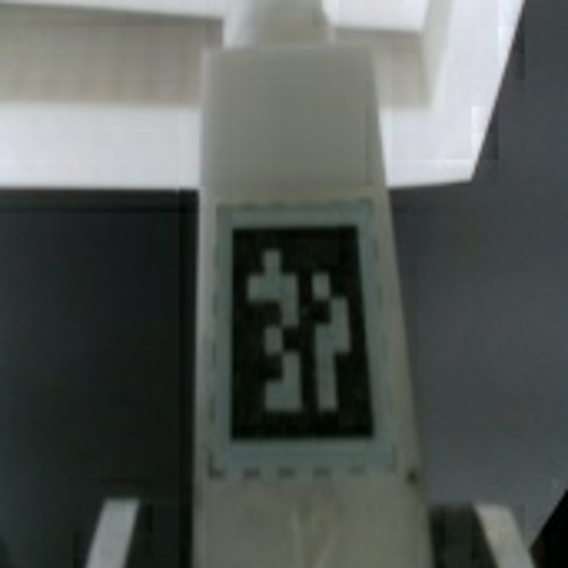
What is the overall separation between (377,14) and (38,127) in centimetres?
10.6

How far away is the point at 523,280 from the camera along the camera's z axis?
25.8 cm

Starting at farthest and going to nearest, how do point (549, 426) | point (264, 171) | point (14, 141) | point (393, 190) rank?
1. point (549, 426)
2. point (393, 190)
3. point (14, 141)
4. point (264, 171)

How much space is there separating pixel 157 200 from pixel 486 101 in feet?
0.426

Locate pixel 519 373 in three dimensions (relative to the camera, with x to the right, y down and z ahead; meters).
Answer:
(0.129, 0.028, 0.295)

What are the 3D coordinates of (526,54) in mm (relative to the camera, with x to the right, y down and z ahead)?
(90, -48, 198)

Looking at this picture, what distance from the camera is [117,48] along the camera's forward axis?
0.548 ft

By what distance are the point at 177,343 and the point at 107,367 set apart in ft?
0.127

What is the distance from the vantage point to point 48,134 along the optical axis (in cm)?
16.4

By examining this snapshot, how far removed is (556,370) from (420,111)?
0.577ft

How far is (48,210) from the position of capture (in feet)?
0.721

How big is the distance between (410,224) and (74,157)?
0.142m

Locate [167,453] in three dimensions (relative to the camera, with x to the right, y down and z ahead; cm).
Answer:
(-7.0, 5.7, 31.5)

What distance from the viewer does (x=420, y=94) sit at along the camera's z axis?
0.552 feet

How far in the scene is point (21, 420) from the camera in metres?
0.291

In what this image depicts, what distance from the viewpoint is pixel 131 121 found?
0.163m

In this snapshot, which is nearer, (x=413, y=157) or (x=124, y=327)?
(x=413, y=157)

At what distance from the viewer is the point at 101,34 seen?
168 millimetres

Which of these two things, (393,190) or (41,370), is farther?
(41,370)

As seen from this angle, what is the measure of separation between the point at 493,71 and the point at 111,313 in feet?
0.586

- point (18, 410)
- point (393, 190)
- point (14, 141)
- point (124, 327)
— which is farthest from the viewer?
point (18, 410)

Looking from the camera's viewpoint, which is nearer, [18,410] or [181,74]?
[181,74]

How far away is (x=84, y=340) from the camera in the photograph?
261 mm
